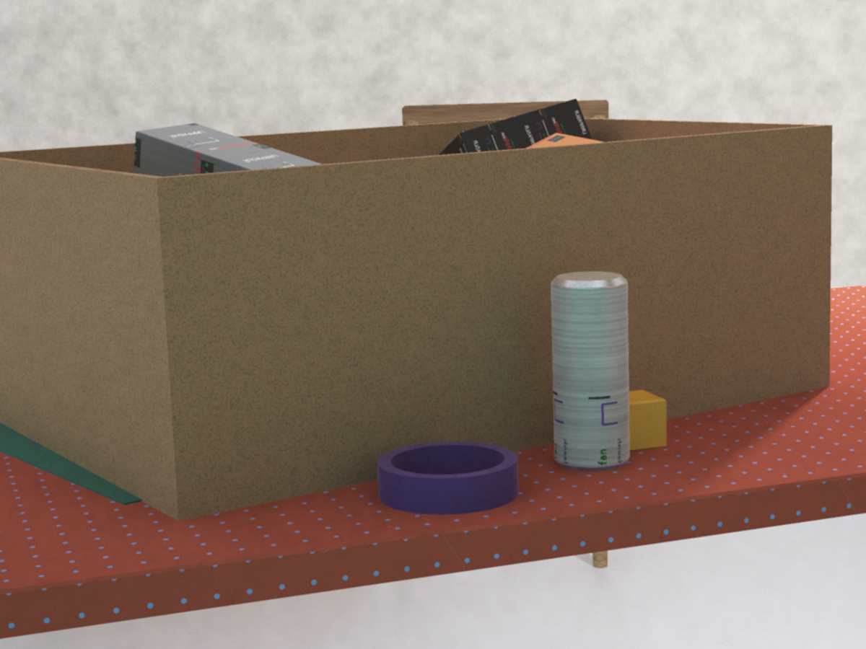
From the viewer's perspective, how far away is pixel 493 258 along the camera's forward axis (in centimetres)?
112.1

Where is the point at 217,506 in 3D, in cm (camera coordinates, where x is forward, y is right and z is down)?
(102.3, -14.0, 11.9)

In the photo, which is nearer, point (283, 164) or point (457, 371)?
point (457, 371)

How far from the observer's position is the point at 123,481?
1.08m

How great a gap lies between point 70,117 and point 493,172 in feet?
9.99

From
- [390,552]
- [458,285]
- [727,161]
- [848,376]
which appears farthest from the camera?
[848,376]

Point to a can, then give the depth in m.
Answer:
[590, 371], 1.075 m

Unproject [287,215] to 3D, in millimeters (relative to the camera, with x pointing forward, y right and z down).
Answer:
(1024, -95, -71)

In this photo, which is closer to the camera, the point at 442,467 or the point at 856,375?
the point at 442,467

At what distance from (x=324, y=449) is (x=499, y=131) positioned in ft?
1.61

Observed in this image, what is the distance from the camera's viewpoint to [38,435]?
48.00 inches

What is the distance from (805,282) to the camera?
1300mm

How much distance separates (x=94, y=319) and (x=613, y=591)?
1.86 meters

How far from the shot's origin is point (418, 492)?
1005mm

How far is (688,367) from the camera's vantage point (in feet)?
4.07

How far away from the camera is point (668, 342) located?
1.22 meters

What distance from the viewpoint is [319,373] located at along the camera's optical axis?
3.454 feet

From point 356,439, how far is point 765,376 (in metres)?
0.39
